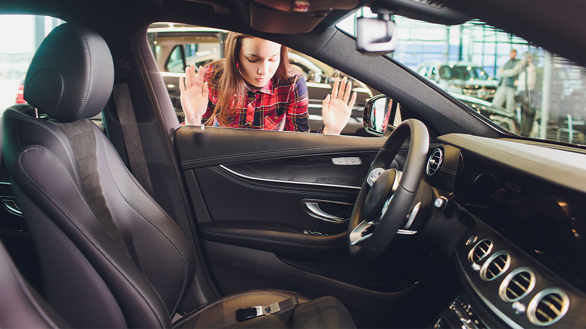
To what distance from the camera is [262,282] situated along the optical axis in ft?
6.35

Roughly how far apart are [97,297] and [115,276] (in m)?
0.08

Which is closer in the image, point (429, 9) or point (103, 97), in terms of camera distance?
point (429, 9)

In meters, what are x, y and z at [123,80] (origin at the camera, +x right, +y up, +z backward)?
(-0.68, 0.34, -1.83)

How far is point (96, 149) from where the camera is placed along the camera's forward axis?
4.55 feet

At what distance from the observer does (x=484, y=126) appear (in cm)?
164

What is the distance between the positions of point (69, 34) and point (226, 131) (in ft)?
2.80

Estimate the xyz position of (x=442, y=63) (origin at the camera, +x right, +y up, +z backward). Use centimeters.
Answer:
(119, 80, -360)

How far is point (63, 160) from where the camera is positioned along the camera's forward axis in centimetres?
121

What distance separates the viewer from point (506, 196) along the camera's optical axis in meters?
1.25

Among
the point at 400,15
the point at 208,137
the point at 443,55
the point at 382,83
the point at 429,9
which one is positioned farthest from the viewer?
the point at 443,55

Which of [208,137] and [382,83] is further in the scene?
[208,137]

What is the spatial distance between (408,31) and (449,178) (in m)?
0.49

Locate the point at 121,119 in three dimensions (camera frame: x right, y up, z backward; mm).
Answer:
(-694, 184, -1832)

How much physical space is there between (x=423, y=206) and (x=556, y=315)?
47 centimetres

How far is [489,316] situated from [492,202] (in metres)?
0.33

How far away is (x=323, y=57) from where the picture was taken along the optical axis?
5.65 ft

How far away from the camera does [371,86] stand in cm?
172

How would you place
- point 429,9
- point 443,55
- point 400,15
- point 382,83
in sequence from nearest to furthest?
point 429,9
point 400,15
point 382,83
point 443,55

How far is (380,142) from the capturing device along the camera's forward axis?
6.16 ft

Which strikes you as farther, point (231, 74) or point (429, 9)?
point (231, 74)

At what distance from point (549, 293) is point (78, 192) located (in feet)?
3.87

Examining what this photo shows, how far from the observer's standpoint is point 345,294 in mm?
1830
